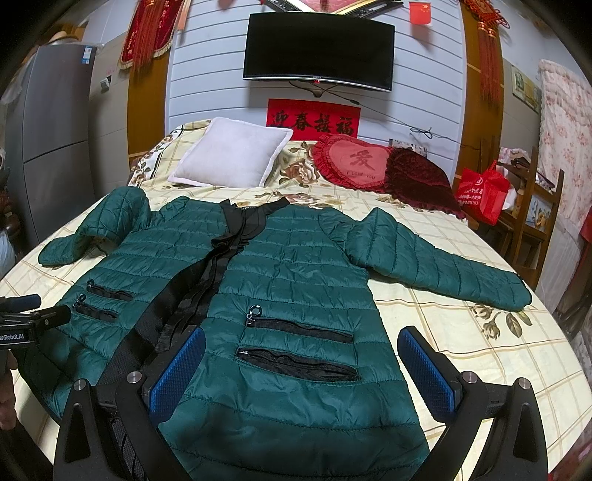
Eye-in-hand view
**Check: the heart-shaped red cushion located at (355, 159) nearer than 60 cm to camera? It may not be in the frame, in which case answer "n/a".**
no

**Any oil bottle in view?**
no

**Give the pixel coordinates of any zipped pockets. It may not be in the frame, in which case answer "n/a".**
(297, 365)

